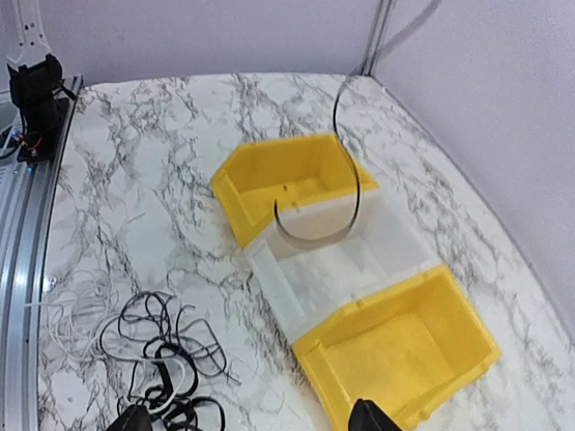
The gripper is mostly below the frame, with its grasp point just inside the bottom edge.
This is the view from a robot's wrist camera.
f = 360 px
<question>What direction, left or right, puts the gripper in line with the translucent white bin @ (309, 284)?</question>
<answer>Right.</answer>
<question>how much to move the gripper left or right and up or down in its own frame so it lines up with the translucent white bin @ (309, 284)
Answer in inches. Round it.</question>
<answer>3 inches to the right and 5 inches down.</answer>
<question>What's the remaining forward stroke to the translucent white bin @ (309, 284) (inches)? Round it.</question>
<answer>Roughly 11 inches.</answer>
